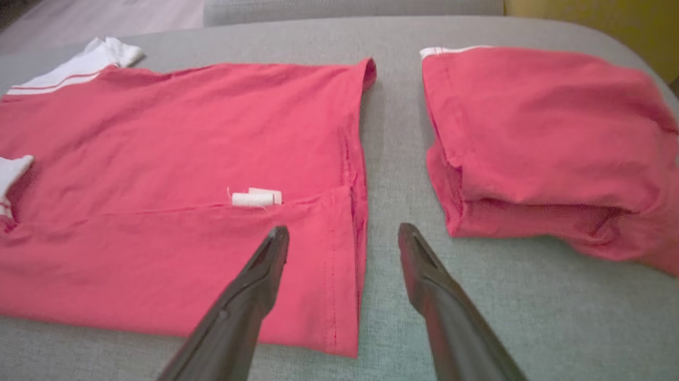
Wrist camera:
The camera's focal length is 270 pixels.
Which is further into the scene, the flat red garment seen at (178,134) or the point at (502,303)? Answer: the flat red garment seen at (178,134)
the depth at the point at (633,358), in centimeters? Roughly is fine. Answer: roughly 13 centimetres
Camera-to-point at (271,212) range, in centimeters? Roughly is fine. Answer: roughly 18 centimetres
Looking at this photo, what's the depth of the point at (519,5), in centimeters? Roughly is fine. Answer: roughly 46 centimetres
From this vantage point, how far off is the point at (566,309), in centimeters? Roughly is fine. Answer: roughly 15 centimetres
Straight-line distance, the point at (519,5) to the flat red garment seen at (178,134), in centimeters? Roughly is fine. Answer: roughly 55 centimetres
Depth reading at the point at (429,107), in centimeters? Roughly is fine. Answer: roughly 19 centimetres
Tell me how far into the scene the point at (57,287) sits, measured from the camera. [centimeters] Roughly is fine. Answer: roughly 18 centimetres
